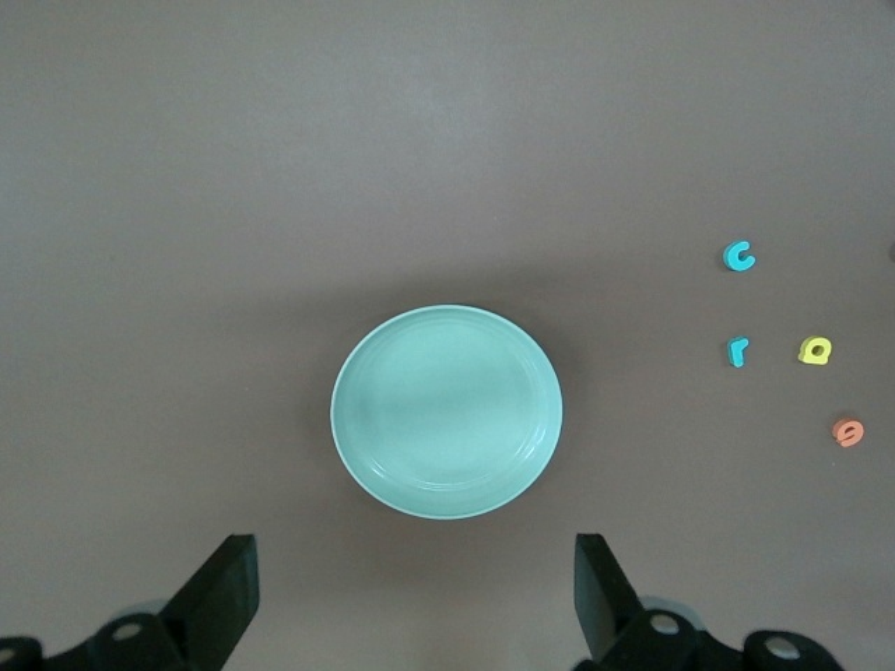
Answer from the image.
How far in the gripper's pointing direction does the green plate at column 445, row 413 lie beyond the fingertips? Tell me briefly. 31.6 centimeters more.
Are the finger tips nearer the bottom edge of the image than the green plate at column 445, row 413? Yes.
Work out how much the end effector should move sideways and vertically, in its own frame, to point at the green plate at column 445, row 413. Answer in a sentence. Move the gripper 0.4 centimeters right and 2.9 centimeters down.
